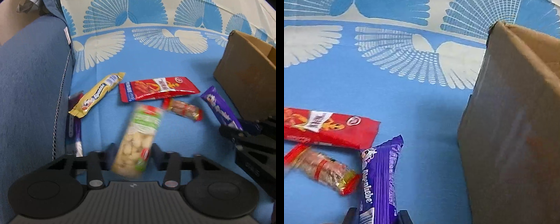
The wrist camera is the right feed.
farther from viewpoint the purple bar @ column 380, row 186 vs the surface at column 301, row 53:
surface at column 301, row 53
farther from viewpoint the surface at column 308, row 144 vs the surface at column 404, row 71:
surface at column 404, row 71
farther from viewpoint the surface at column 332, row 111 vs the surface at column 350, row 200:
surface at column 332, row 111
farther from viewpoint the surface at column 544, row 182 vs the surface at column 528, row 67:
surface at column 528, row 67
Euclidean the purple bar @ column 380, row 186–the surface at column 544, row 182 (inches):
3.4
